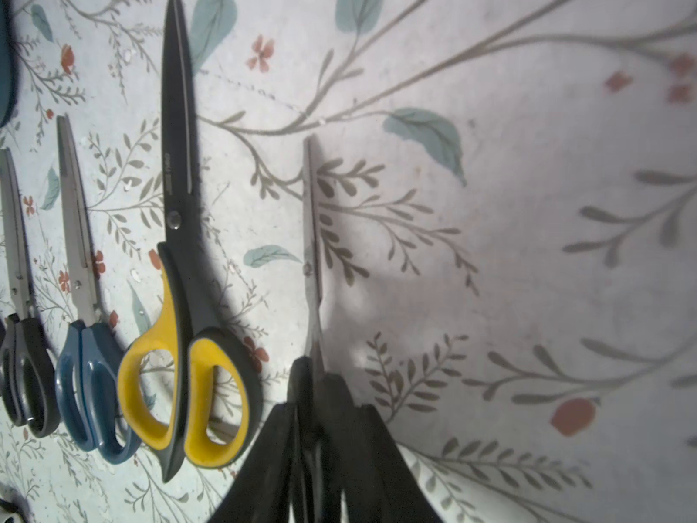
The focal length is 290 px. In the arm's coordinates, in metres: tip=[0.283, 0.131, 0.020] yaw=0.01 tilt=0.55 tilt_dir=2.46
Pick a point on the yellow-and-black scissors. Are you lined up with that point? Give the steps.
Yellow-and-black scissors: pixel (202, 347)
Going straight down, the gripper lands at: (324, 423)
Offset right in the picture ≈ -0.052 m
Offset up in the picture ≈ 0.015 m
Picture right, in the arm's axes = (cos(yaw), sin(yaw)) = (cos(0.01), sin(0.01)) = (1.000, 0.010)
Picture up, in the arm's axes = (-sin(yaw), cos(yaw)) = (-0.010, 1.000)
Move = offset right × picture right + offset up × picture up = -0.052 × (1.000, 0.010) + 0.015 × (-0.010, 1.000) = (-0.052, 0.014) m
Target = tip + move = (0.283, 0.131) + (-0.052, 0.014) = (0.231, 0.145) m
Distance to move = √((-0.052)² + 0.014²) = 0.054 m
Lined up (within 0.02 m)? 0.054 ≥ 0.02, so no
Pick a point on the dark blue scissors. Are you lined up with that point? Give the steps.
Dark blue scissors: pixel (92, 354)
Going straight down, the gripper lands at: (324, 423)
Offset right in the picture ≈ -0.133 m
Offset up in the picture ≈ -0.006 m (measured in the arm's xy plane; from this camera angle, the point appears above the landing spot)
Picture right, in the arm's axes = (cos(yaw), sin(yaw)) = (cos(0.01), sin(0.01)) = (1.000, 0.010)
Picture up, in the arm's axes = (-sin(yaw), cos(yaw)) = (-0.010, 1.000)
Move = offset right × picture right + offset up × picture up = -0.133 × (1.000, 0.010) + (-0.006) × (-0.010, 1.000) = (-0.133, -0.007) m
Target = tip + move = (0.283, 0.131) + (-0.133, -0.007) = (0.150, 0.124) m
Distance to move = √((-0.133)² + (-0.007)²) = 0.133 m
Lined up (within 0.02 m)? 0.133 ≥ 0.02, so no
